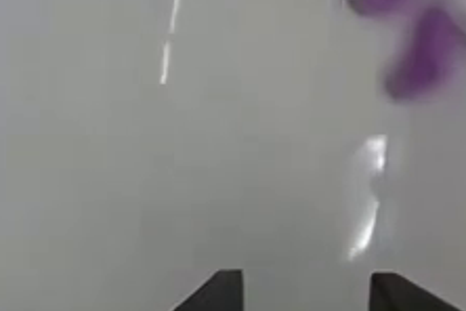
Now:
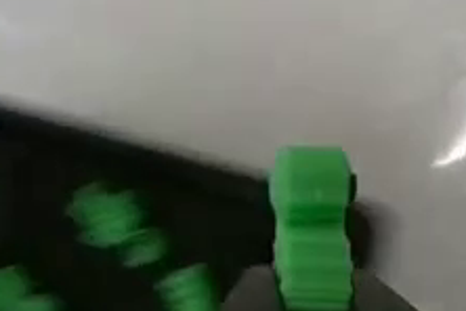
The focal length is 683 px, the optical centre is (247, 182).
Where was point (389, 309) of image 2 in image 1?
on the gripper
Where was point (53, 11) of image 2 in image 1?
out of view
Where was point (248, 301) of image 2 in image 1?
on the gripper
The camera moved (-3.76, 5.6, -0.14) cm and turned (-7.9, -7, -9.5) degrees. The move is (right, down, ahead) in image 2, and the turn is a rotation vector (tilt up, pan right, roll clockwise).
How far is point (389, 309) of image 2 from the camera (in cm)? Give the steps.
In image 1: it moves with the camera, so can't triangulate
Depth by eye ≈ 8.9 cm
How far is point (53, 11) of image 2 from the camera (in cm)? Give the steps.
In image 1: out of view, so can't triangulate
Depth by eye ≈ 24.9 cm
